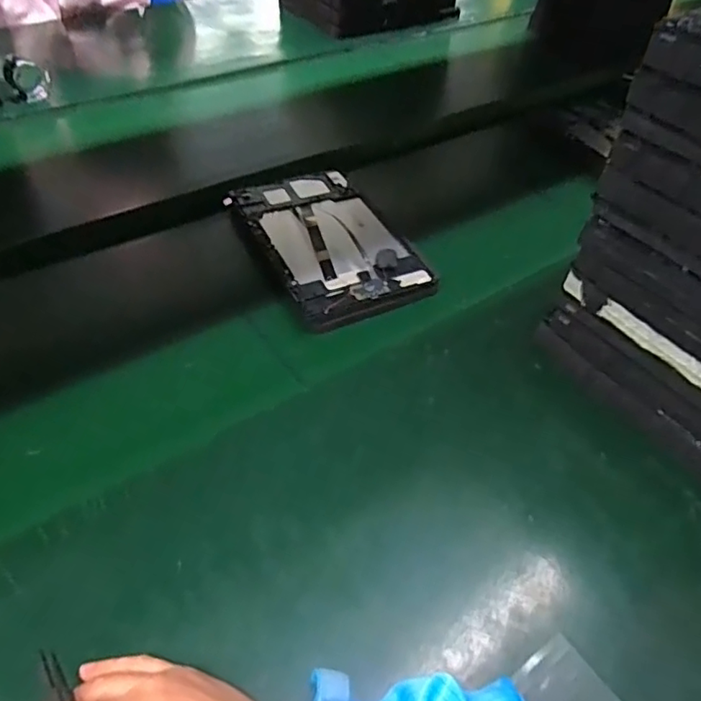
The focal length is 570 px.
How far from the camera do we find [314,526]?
433 mm

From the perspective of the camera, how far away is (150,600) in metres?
0.391

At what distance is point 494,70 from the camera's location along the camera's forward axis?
4.170 feet

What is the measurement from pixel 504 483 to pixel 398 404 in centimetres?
11.4

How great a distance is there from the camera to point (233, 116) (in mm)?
1013

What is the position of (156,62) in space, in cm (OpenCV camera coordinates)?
(-39.6, -58.7, 116.1)

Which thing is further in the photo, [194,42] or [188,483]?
[194,42]

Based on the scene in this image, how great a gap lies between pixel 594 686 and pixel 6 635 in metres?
0.379

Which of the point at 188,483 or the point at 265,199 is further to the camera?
the point at 265,199

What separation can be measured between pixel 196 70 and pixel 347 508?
109.0cm

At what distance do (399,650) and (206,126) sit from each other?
909mm

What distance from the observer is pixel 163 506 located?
1.440ft

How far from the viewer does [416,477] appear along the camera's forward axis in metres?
0.466

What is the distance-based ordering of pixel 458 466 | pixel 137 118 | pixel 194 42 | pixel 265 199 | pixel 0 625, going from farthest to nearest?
pixel 194 42 > pixel 137 118 > pixel 265 199 > pixel 458 466 > pixel 0 625

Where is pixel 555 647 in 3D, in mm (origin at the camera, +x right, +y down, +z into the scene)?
(138, 199, 382)

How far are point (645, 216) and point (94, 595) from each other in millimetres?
483

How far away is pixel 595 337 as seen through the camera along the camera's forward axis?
1.684 feet

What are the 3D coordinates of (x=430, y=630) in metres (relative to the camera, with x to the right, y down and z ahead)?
(0.054, 0.188, 0.384)

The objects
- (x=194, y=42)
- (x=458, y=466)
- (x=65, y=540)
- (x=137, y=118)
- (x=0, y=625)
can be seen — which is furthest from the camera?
(x=194, y=42)

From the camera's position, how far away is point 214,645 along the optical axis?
37.3 centimetres

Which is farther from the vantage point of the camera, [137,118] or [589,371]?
[137,118]

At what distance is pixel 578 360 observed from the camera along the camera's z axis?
1.731 ft

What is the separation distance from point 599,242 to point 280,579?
0.364 metres
